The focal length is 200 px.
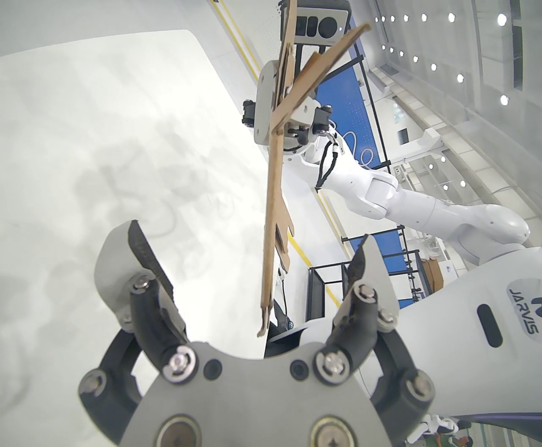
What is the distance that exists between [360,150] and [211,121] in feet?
9.967

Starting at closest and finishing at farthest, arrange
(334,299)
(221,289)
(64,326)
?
(64,326) → (221,289) → (334,299)

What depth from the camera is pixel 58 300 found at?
17.7 cm

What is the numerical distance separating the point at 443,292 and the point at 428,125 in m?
6.118

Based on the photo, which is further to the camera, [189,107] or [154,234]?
[189,107]

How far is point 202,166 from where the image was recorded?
0.408 metres

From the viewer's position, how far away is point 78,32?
0.814 meters

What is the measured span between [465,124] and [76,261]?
624.7 cm

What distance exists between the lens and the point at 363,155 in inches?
115.99

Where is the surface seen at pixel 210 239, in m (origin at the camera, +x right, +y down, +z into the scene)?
(-0.091, 0.023, 0.379)

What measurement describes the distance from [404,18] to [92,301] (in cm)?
733.2

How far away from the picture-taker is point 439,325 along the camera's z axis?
0.363 metres

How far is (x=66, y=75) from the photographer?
0.225 meters

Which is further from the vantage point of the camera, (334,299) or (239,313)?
(334,299)

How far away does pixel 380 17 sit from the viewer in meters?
4.642

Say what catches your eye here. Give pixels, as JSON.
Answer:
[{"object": "edge-on carton", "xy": [274, 190]}]

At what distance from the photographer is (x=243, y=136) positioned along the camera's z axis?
59.4 cm

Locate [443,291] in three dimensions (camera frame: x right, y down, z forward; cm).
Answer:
(38.5, 13.5, 40.2)
